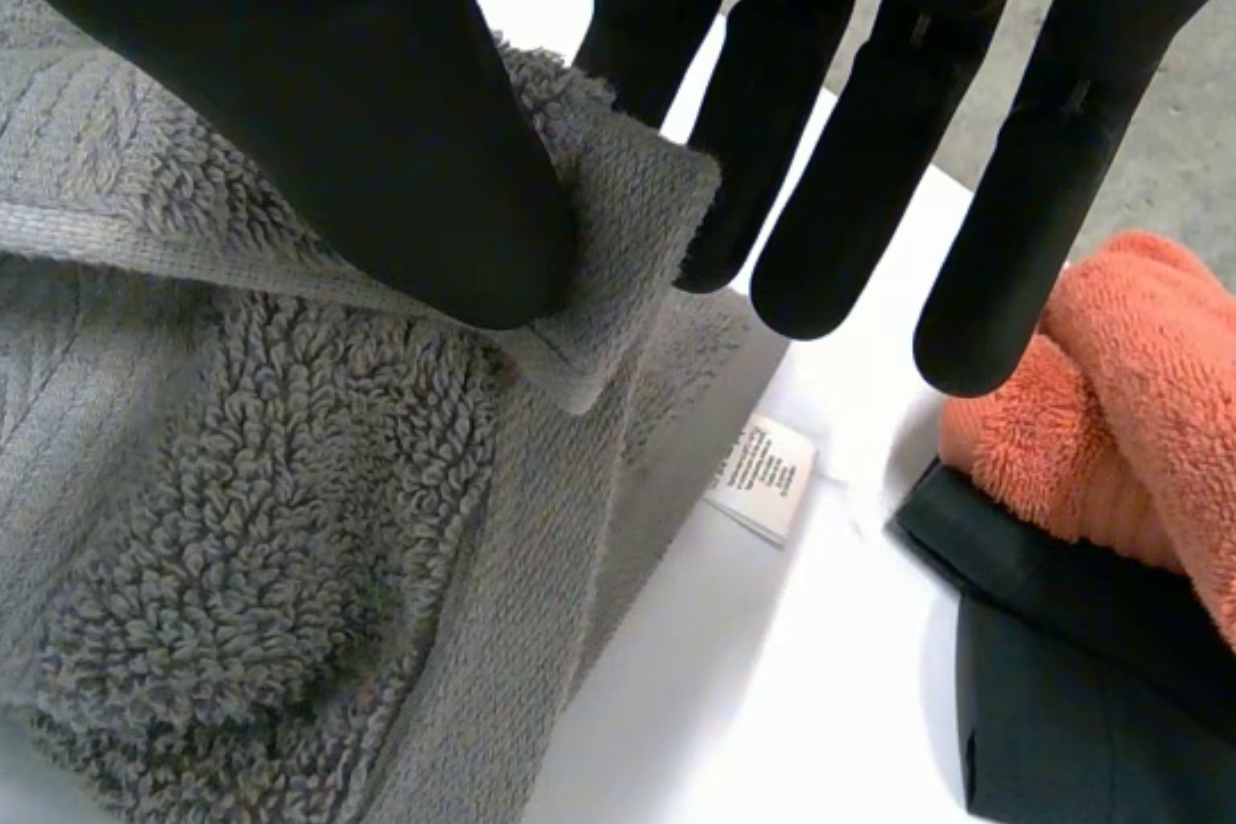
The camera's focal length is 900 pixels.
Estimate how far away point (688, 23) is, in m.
0.13
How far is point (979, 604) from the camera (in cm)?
24.9
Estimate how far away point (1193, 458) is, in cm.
17.8
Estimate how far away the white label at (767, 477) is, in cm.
26.2
